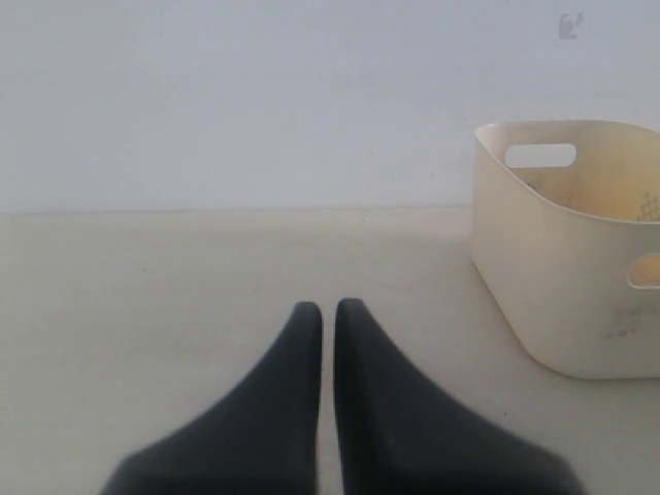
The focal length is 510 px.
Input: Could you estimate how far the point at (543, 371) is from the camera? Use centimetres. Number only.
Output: 40.5
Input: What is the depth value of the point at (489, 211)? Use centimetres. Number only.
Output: 47.0
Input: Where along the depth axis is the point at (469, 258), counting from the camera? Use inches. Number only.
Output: 22.4
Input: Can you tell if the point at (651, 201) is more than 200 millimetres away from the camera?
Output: yes
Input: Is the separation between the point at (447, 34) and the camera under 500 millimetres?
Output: no
